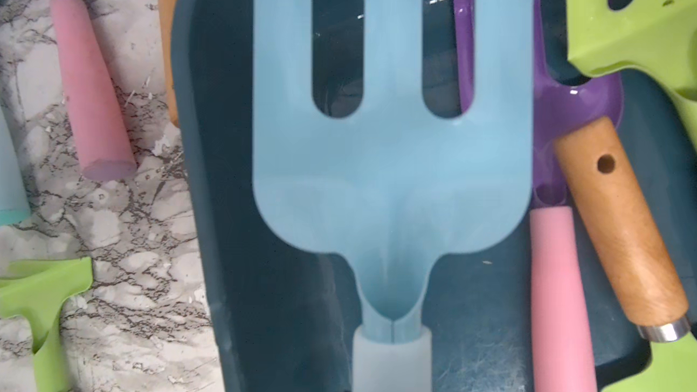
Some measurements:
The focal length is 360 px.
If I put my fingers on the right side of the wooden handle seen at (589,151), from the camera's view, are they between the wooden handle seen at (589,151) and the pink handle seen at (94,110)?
No

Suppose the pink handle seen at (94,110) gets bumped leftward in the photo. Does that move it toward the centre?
No

